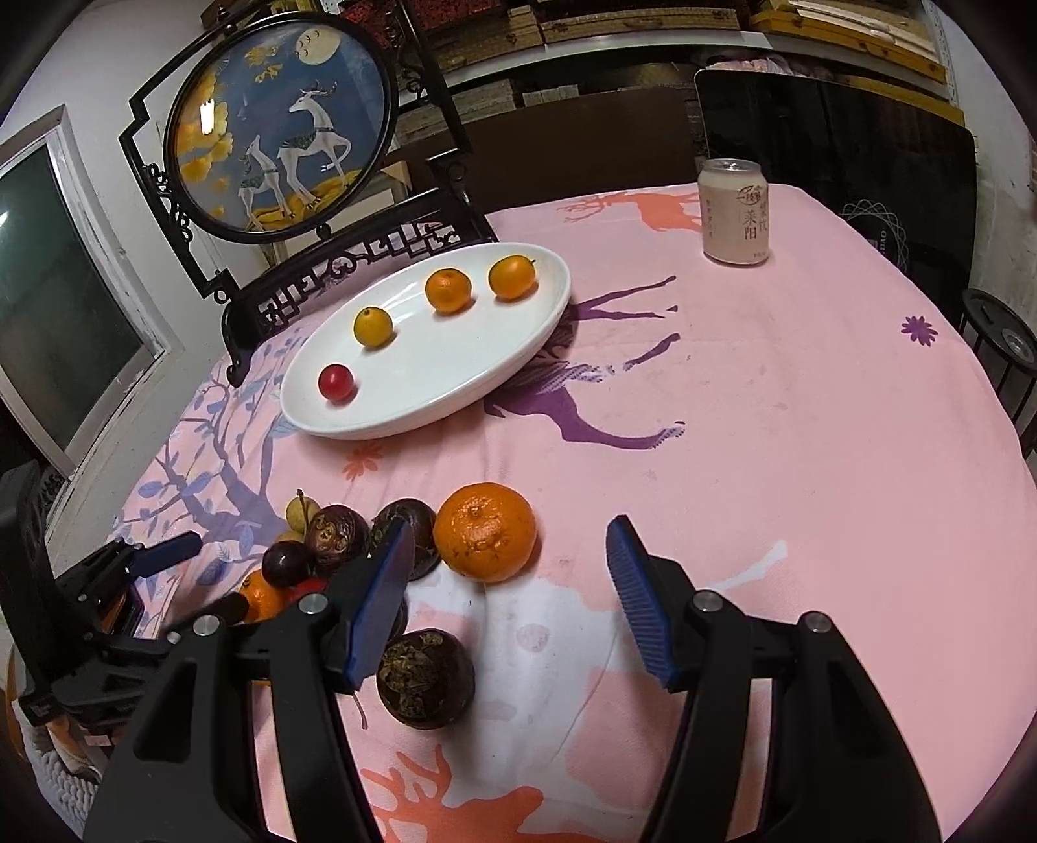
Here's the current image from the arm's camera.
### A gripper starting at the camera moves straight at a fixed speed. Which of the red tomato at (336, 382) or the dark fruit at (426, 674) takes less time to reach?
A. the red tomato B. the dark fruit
B

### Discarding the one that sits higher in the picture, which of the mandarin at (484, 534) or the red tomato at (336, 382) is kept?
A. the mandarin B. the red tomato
A

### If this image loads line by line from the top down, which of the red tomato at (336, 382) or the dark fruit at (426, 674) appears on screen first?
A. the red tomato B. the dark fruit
A

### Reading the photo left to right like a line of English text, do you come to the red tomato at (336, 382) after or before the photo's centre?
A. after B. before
B

